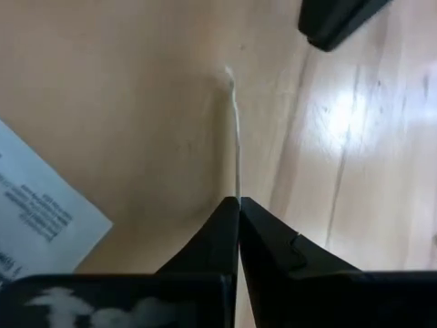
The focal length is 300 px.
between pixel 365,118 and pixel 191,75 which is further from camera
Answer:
Pixel 365,118, I'd say.
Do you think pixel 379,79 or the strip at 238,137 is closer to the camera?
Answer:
I'd say the strip at 238,137.
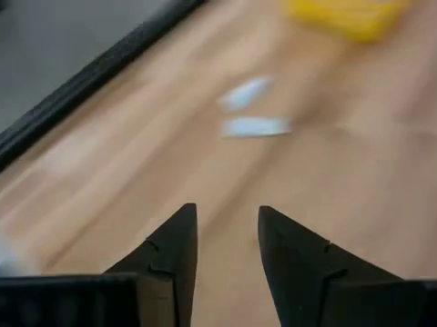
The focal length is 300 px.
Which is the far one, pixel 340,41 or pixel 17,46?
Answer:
Pixel 17,46 is the more distant one.
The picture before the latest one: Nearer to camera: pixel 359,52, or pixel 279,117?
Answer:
I'd say pixel 279,117.
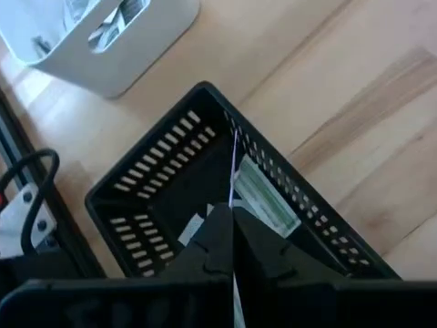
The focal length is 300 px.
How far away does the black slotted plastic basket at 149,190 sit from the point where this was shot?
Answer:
Close to 21.9 centimeters.
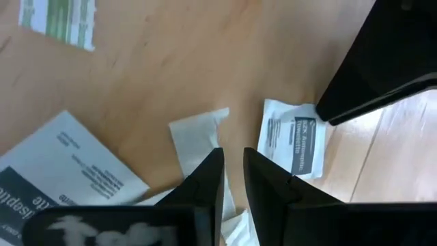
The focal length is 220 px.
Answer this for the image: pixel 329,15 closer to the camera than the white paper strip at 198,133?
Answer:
No.
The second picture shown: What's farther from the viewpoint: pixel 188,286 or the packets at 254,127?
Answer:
It would be the packets at 254,127.
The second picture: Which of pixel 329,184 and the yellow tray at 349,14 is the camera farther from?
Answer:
I think the yellow tray at 349,14.
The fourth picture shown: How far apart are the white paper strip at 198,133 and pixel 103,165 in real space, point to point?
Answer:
~4.5 centimeters
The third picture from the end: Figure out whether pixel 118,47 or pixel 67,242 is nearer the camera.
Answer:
I'd say pixel 67,242.
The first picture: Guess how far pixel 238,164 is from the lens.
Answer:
12.0 centimeters from the camera.
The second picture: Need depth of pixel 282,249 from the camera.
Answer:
It's roughly 8.2 centimeters from the lens.
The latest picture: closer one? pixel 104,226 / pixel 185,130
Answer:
I'd say pixel 104,226.
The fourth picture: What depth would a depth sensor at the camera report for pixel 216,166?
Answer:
It's 8.2 centimeters away.
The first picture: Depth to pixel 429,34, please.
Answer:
That's 22.8 centimeters.
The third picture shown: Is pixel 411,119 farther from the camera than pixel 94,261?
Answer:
No.
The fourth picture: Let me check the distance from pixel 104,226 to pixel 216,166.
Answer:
Somewhere around 5.0 centimeters.
